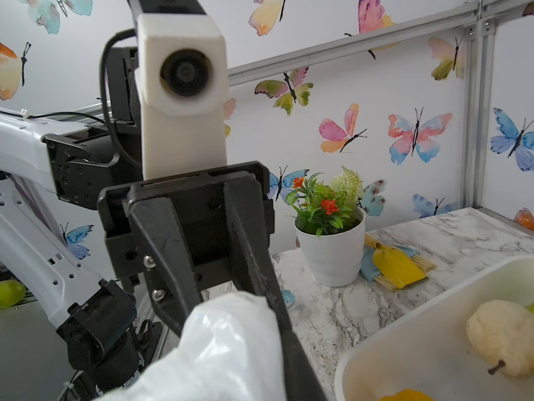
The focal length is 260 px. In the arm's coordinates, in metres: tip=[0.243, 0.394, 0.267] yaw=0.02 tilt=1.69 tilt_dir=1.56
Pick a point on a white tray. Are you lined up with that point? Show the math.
White tray: at (418, 355)
Spot straight below the gripper: below the image
Gap right in the image ≈ 0.156 m
Gap up in the image ≈ 0.166 m
Image right, in the arm's axes = (cos(yaw), sin(yaw)) = (cos(0.02), sin(0.02)) = (1.000, 0.020)
Image up, in the arm's axes = (-sin(yaw), cos(yaw)) = (-0.020, 1.000)
Move = gap right · image right + gap up · image up = 0.156 · (1.000, 0.020) + 0.166 · (-0.020, 1.000) = (0.153, 0.169) m
Target = tip + move = (0.243, 0.394) + (0.153, 0.169) = (0.396, 0.563) m
Length of the move = √(0.153² + 0.169²) = 0.228 m
Lined up (within 0.02 m)? 0.228 ≥ 0.02, so no
